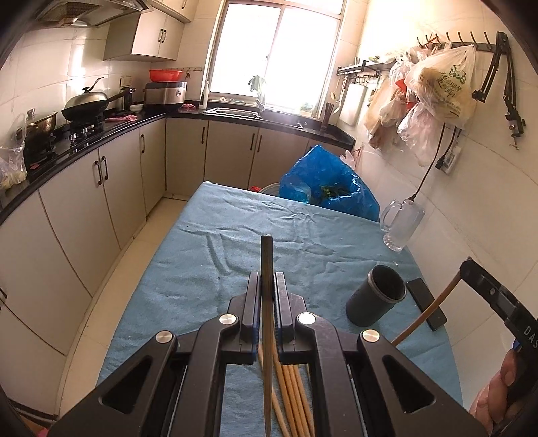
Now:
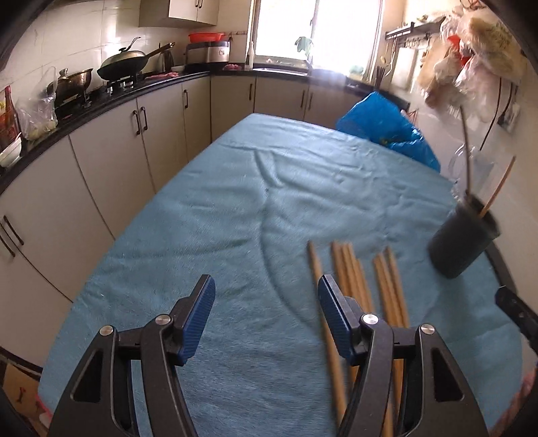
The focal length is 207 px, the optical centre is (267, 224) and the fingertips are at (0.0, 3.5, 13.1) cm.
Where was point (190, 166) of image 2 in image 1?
[159, 255]
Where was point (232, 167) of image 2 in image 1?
[191, 256]
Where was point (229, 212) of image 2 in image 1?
[195, 300]
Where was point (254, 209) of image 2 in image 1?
[212, 296]
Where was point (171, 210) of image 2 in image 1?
[154, 300]
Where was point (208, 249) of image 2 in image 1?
[186, 330]
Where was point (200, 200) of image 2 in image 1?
[173, 291]
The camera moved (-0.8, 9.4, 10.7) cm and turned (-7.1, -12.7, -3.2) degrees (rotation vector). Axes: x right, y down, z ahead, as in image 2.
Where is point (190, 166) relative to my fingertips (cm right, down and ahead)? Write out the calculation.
Same point in image 1: (159, 255)
Lens distortion: too large to triangulate
Estimated depth ~ 29.8 cm
Right of the camera ~ -11.9 cm
Down from the camera ~ -9.2 cm
Offset = (right, down, depth) - fingertips = (-11.9, -9.2, 29.8) - (0.0, 3.5, 13.1) = (-11.9, -12.7, 16.7) cm
Between the fingers? no
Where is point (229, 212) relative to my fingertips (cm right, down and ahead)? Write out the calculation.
Same point in image 1: (195, 300)
Lens distortion: too large to triangulate
Estimated depth ~ 23.8 cm
Right of the camera = (x - centre x) * depth / focal length = (229 - 267) * 23.8 / 207 = -4.4 cm
Down from the camera = (y - centre y) * depth / focal length = (212 - 224) * 23.8 / 207 = -1.4 cm
Offset = (right, down, depth) - fingertips = (-4.4, -1.4, 23.8) - (0.0, 3.5, 13.1) = (-4.4, -4.9, 10.7) cm
Between the fingers? no
